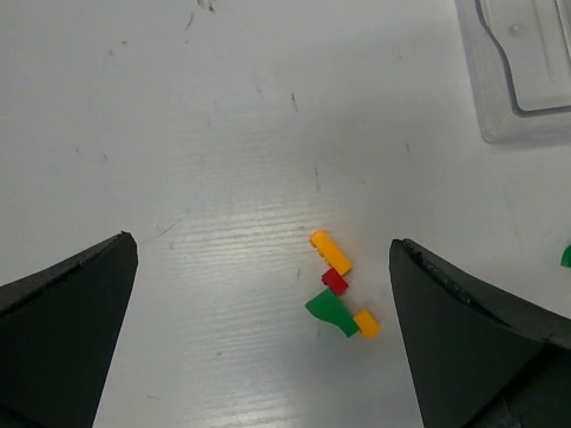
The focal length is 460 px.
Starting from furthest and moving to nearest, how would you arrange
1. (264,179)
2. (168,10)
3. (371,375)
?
(168,10)
(264,179)
(371,375)

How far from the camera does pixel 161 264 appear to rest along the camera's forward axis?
0.32 metres

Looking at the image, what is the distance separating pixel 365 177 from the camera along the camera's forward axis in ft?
1.03

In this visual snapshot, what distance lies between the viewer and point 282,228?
0.31 meters

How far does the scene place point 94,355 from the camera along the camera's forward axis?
12.1 cm

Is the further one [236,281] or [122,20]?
[122,20]

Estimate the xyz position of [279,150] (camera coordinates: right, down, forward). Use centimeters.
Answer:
(-0.5, -4.5, 32.0)

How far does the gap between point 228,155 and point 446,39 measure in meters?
0.17

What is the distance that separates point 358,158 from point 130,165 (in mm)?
161

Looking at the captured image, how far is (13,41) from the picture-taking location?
0.35 m

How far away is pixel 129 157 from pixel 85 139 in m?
0.04

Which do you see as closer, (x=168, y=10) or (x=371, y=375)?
(x=371, y=375)

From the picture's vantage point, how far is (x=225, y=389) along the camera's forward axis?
30.5 cm

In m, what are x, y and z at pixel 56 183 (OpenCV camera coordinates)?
(-0.167, -0.022, 0.332)

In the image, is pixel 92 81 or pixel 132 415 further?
pixel 92 81

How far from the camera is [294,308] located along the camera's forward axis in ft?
1.01

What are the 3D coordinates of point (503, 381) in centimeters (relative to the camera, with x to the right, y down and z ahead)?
(3.6, 2.8, 7.7)

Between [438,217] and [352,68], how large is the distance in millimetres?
119

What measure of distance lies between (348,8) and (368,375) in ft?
0.83

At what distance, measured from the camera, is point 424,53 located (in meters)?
0.32

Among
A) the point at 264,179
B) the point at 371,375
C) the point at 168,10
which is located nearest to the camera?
the point at 371,375

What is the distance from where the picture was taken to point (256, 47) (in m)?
0.33

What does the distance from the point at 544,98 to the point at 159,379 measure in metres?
0.32
